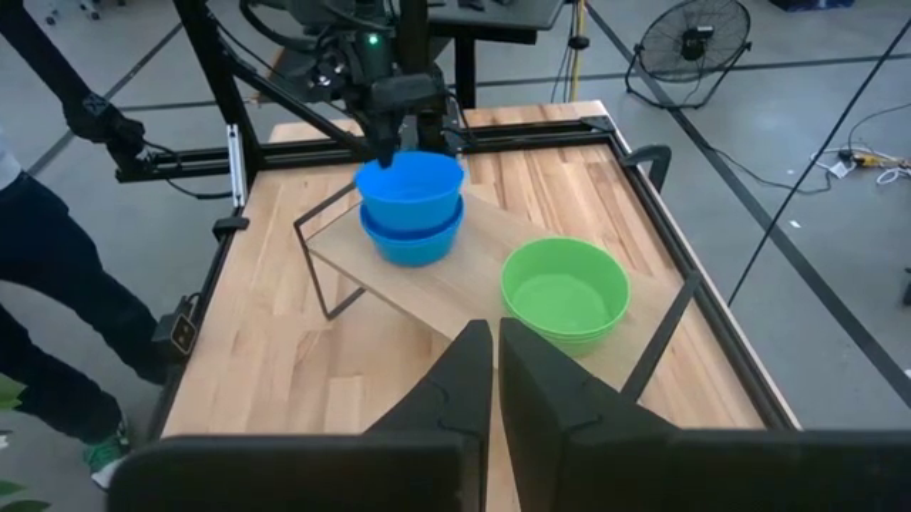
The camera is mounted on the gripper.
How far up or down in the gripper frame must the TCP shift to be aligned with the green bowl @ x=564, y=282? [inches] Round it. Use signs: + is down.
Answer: +5
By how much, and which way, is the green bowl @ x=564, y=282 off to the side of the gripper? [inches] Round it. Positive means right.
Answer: +4
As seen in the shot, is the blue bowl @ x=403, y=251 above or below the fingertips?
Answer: above
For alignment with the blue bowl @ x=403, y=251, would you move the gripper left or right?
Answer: left
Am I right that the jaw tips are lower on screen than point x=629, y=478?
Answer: no
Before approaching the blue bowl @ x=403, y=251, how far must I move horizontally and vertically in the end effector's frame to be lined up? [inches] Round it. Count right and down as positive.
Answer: [-3, +5]
